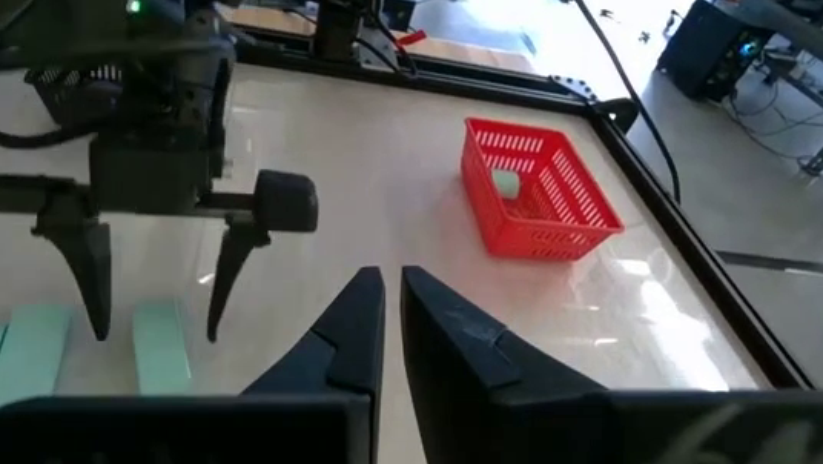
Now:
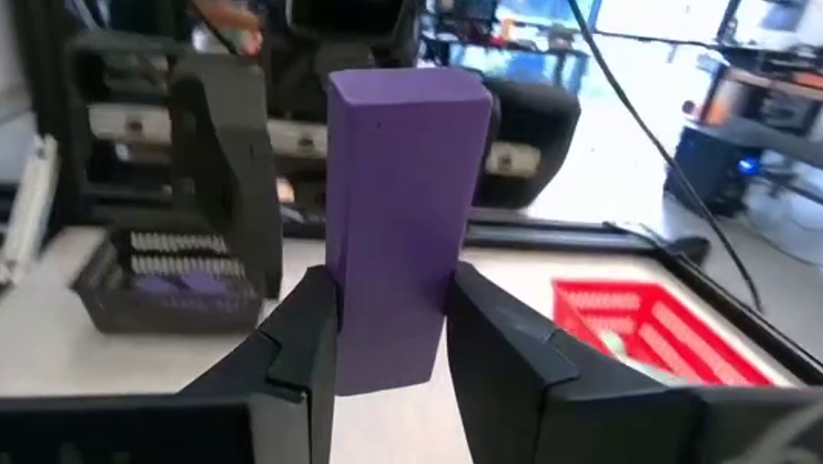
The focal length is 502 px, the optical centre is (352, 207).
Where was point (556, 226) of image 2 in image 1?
[501, 75]
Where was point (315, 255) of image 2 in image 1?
[269, 79]
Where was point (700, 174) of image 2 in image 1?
[701, 51]
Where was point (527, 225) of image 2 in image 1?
[473, 71]
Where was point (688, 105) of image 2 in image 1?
out of view
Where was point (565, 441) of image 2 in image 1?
on the gripper
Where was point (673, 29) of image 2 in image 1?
out of view
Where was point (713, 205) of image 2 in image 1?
[703, 85]
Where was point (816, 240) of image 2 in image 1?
[790, 131]
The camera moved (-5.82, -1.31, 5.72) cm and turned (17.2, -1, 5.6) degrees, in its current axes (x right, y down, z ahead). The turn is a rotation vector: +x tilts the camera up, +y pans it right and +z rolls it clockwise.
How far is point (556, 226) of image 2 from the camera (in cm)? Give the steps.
Match in image 1: (501, 75)
Lens distortion: small
With the camera's turn undone = (501, 75) rotated by (-17.2, 1, -5.6) degrees = (499, 214)
Parallax in x = 499 - 556 = -57 px
Pixels from centre = 499 - 352 = 147 px
Depth = (focal length · move right - pixels from centre · move ahead) / parallax = (502 · (-5.82) - 147 · 5.72) / (-57) = (-2921.64 - 840.84) / (-57) = -3762.48 / (-57) = 66.0 cm
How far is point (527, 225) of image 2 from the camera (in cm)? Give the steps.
Match in image 1: (473, 71)
Lens distortion: small
With the camera's turn undone = (473, 71) rotated by (-17.2, 1, -5.6) degrees = (471, 213)
Parallax in x = 471 - 527 = -56 px
Pixels from centre = 471 - 352 = 119 px
Depth = (focal length · move right - pixels from centre · move ahead) / parallax = (502 · (-5.82) - 119 · 5.72) / (-56) = (-2921.64 - 680.68) / (-56) = -3602.32 / (-56) = 64.3 cm
